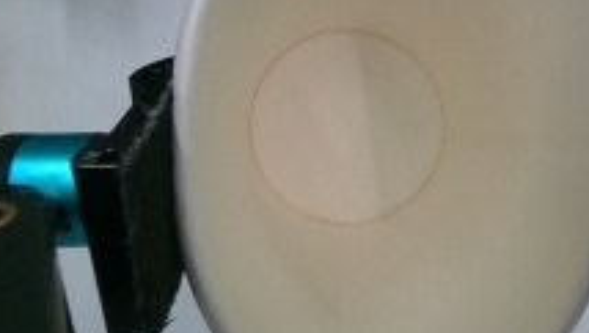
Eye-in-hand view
Depth reading at pixel (141, 133)? -> Its depth is about 3.2 in.
If I'm looking through this camera, how far away is pixel (353, 114)? -> Looks like 5.4 in.
Pixel (309, 42): less than 3 in from camera? -> no
